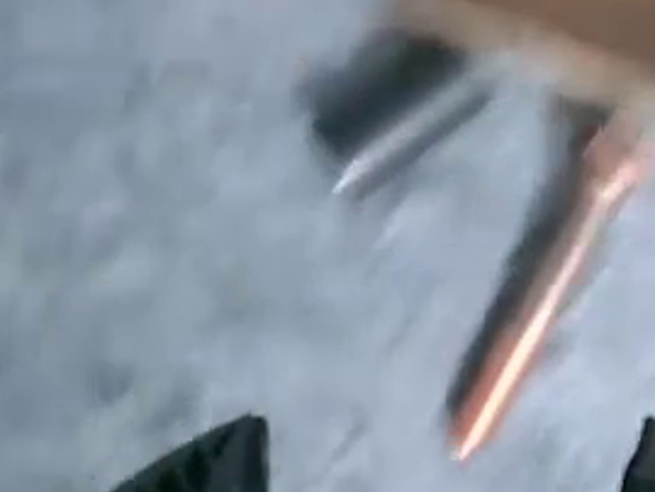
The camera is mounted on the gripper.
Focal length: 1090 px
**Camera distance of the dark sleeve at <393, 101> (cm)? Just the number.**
20.7

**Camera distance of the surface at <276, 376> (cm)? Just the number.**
22.9

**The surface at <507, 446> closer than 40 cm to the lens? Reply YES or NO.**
YES

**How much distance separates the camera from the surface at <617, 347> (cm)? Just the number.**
22.6

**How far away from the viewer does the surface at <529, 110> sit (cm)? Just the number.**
22.1

